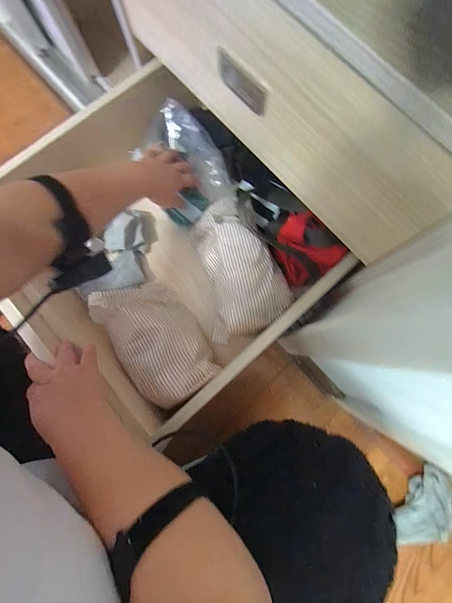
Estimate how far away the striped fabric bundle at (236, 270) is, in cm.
49.2
